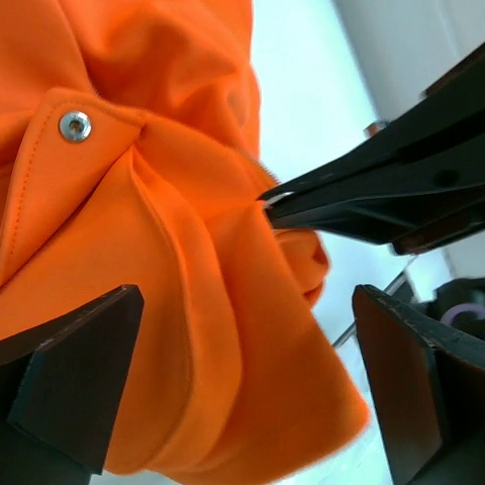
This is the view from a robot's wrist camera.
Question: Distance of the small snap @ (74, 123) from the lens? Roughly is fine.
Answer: 7 in.

